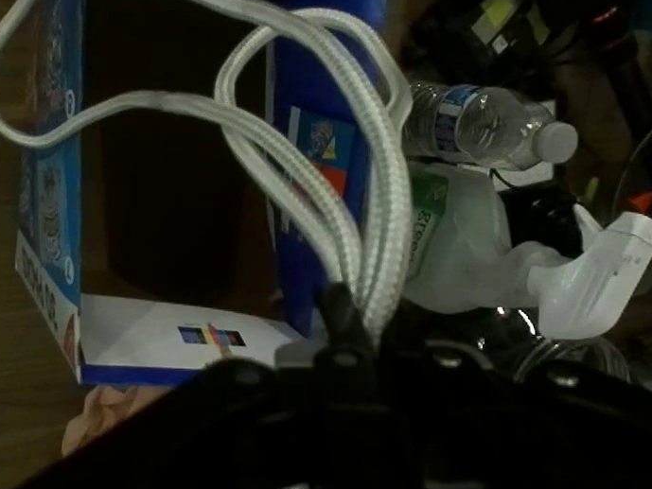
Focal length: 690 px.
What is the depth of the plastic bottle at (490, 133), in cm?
50.7
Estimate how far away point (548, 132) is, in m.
0.470
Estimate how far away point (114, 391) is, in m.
0.591
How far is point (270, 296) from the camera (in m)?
0.486
